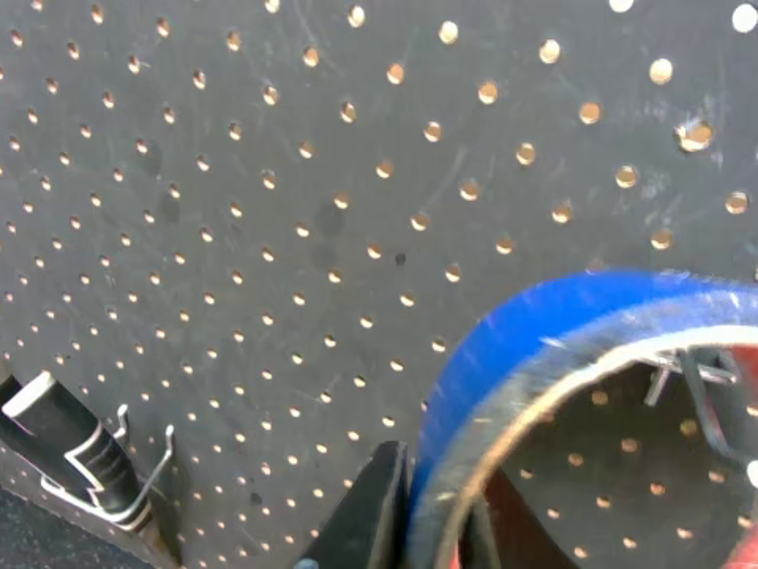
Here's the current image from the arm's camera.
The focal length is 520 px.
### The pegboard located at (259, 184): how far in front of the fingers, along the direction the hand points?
9.4 centimeters.

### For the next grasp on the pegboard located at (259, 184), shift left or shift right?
Left.

